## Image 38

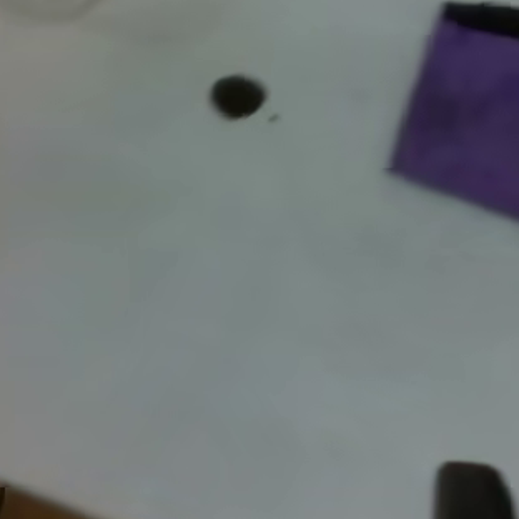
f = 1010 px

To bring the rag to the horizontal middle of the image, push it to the left.
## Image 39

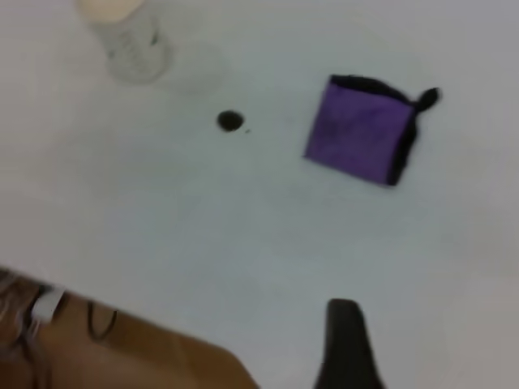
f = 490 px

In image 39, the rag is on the right.
